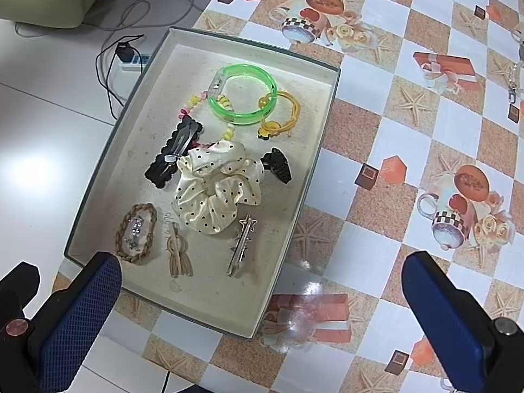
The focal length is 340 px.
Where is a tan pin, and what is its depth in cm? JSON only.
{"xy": [177, 251], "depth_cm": 32.3}
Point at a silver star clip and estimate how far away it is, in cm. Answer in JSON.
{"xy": [242, 243], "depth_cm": 31.9}
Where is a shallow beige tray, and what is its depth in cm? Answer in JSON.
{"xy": [118, 181], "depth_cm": 35.0}
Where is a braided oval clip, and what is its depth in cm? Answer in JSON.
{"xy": [135, 232], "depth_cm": 33.1}
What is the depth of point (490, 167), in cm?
34.4
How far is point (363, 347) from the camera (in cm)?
29.4
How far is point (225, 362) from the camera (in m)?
0.290
